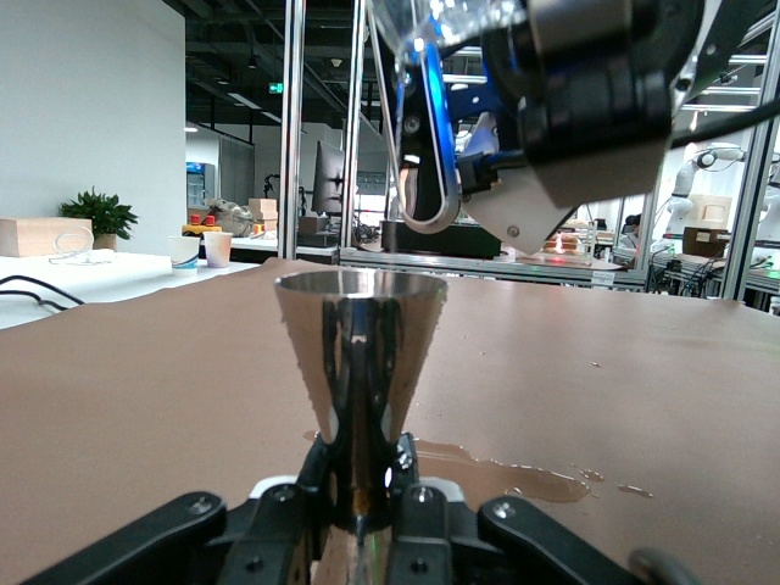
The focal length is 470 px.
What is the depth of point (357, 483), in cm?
12.1
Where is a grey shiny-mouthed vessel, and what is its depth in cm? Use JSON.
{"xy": [361, 326], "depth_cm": 10.0}
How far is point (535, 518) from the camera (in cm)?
10.8
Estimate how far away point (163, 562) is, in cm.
9.7
